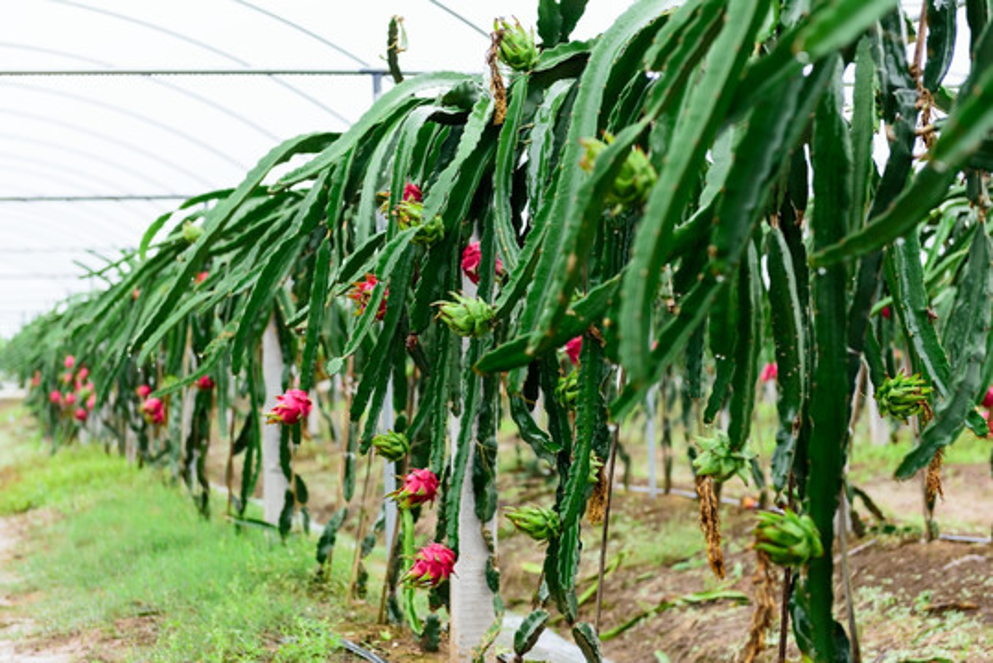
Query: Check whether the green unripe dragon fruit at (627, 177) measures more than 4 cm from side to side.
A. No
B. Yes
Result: B
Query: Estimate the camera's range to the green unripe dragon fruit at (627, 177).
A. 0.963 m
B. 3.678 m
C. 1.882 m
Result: C
